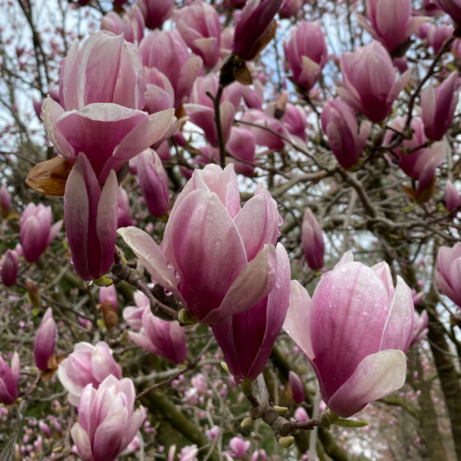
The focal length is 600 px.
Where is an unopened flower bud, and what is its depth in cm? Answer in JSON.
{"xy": [296, 387], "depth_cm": 85.9}
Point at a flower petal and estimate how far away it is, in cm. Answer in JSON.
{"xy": [370, 382], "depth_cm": 36.8}
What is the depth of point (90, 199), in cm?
39.3
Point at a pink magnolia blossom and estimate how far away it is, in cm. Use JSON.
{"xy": [353, 332], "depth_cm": 38.6}
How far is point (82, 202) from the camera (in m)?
0.39
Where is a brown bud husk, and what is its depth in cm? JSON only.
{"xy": [50, 176], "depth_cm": 41.5}
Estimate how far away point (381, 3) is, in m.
0.79
